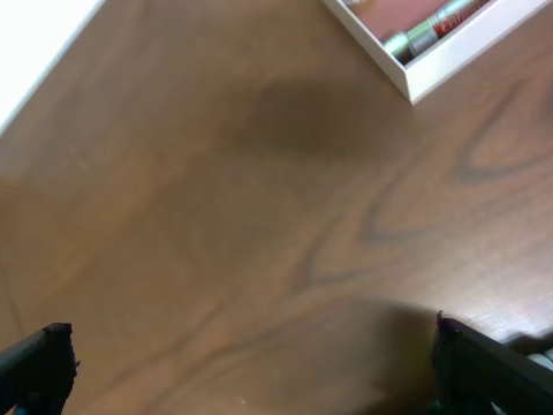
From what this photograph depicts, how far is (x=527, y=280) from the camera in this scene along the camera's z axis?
36.5cm

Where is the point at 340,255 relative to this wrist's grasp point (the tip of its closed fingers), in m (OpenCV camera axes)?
(0.081, 0.020, 0.339)

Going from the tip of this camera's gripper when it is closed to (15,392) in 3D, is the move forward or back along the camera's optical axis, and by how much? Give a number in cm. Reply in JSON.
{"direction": "back", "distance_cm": 2.7}

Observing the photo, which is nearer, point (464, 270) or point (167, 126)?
point (464, 270)

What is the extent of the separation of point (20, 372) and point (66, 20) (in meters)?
0.691

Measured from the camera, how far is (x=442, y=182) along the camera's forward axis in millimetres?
399

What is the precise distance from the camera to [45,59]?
62.3 cm

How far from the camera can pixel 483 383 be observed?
0.079 meters

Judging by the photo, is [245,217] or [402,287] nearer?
[402,287]

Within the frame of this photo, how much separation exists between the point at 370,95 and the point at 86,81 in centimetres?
48.3

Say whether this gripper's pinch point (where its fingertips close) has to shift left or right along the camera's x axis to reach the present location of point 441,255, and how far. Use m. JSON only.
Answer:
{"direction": "right", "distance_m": 0.176}

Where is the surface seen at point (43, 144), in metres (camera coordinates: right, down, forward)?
(-0.434, -0.117, 0.658)

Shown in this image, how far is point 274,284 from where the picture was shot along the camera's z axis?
462 mm

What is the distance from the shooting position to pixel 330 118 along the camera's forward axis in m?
0.451

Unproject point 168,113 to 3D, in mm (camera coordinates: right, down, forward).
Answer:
(-162, -140, 547)

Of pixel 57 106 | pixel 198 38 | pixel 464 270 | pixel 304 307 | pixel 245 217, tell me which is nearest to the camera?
pixel 464 270

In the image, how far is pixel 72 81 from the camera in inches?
25.10

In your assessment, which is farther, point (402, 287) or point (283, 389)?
point (283, 389)

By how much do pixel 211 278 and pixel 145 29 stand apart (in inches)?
15.91

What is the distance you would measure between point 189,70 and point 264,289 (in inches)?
12.98

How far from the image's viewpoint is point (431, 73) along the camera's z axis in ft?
1.185

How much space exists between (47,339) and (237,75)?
0.474 meters

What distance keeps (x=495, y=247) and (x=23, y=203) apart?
0.752 meters

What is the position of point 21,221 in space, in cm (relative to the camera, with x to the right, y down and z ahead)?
(-48.6, 2.7, 66.9)

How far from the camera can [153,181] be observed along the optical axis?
1.803 feet

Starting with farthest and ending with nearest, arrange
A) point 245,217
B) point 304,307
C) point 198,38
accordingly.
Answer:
point 198,38, point 245,217, point 304,307

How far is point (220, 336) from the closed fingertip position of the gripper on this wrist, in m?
0.419
